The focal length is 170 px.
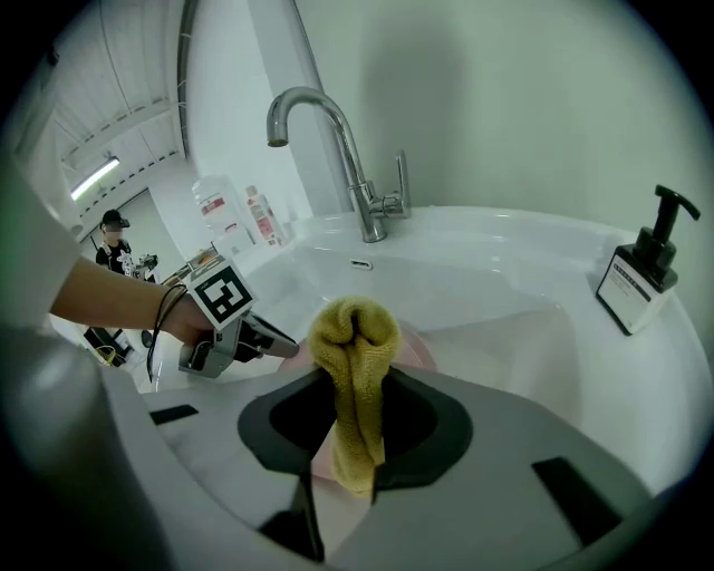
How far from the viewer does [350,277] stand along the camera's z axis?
332 millimetres

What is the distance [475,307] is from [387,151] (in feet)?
1.424

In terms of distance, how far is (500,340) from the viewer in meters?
0.175

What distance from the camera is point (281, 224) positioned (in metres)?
0.603

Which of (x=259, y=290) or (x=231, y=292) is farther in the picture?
(x=259, y=290)

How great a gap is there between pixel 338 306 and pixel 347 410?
0.061 m

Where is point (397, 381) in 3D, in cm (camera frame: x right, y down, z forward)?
(1.8, 4.7, 7.1)

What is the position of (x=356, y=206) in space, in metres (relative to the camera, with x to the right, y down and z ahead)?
(-0.004, -0.134, 0.284)

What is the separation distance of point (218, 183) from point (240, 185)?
0.476 m

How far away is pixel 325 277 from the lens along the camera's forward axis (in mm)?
395

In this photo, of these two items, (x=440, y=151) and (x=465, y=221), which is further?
(x=440, y=151)

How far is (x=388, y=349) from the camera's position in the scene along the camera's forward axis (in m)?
0.076

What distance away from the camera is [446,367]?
20.7 centimetres

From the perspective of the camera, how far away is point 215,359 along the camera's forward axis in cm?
17.2

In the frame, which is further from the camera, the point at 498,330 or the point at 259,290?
the point at 259,290

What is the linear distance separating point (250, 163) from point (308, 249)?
61.2 centimetres

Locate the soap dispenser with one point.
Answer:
(636,284)

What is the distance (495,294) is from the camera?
170 millimetres
